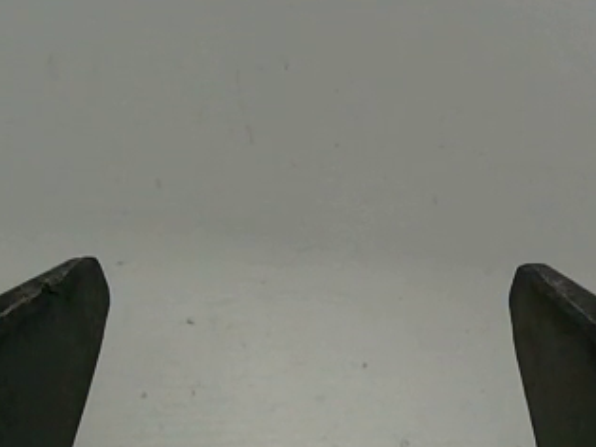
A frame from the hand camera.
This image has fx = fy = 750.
Distance of the surface at (205, 156) from the lens?
Answer: 430 millimetres
Distance of the surface at (424, 48) from the lens?
Answer: 515 millimetres
Distance of the surface at (72, 192) from the lens?
Answer: 400 millimetres
Distance of the surface at (447, 258) from the lens?
Answer: 441 millimetres
Distance of the surface at (296, 438) from the lens?
Answer: 372 millimetres
Distance of the surface at (396, 192) from the lens?
Answer: 453 millimetres
